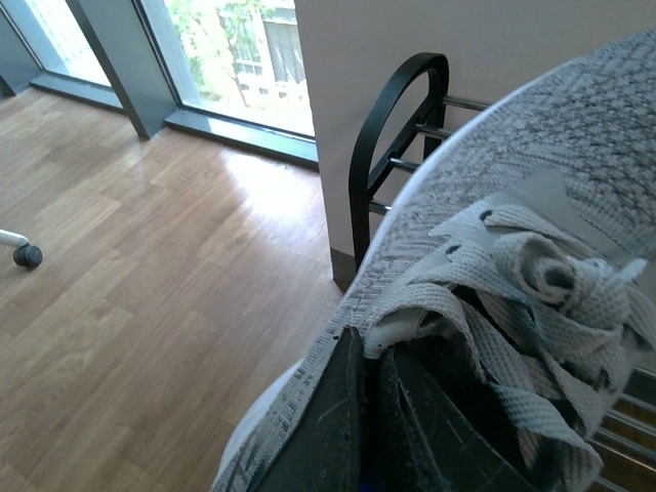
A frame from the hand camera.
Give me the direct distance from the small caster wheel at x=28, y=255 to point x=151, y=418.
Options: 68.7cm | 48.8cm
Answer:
68.7cm
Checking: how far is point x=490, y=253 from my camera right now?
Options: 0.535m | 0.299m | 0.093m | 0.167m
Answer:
0.093m
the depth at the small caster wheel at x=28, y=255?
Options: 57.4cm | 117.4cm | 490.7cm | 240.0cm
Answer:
117.4cm
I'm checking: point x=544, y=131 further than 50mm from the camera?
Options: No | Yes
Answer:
Yes
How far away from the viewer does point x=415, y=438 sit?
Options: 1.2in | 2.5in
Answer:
2.5in
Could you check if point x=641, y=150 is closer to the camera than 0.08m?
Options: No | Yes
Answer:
No
